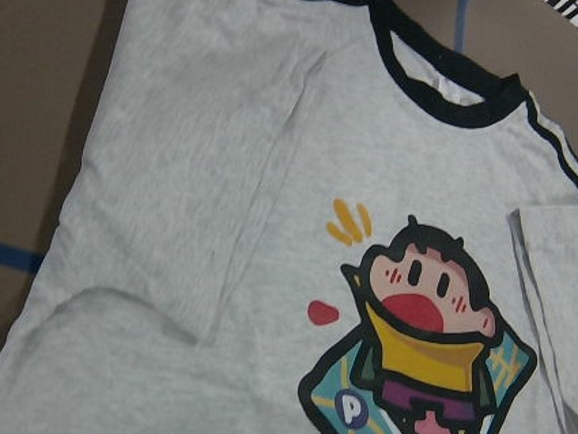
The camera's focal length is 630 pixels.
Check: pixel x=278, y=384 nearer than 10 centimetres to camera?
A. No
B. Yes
A.
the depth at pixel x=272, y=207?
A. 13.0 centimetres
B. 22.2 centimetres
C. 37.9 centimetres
C.
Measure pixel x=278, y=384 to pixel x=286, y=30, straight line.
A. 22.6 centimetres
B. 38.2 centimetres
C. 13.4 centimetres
A.
